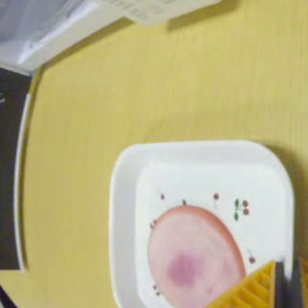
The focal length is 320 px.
Checking: how far is point (30, 178) from point (262, 197)? [m]
Answer: 0.390
Checking: how far is point (115, 135) from point (209, 124)? [m]
Answer: 0.111
Checking: how far is point (74, 40) from point (98, 0)? [m]
Answer: 0.159
Between point (74, 40) and point (30, 178), which is at greater depth?
Answer: point (30, 178)
How far does the camera sit from point (291, 268)? [m]
Answer: 0.124
How far is point (115, 135) from me, looking through this camera? [m]
Answer: 0.282
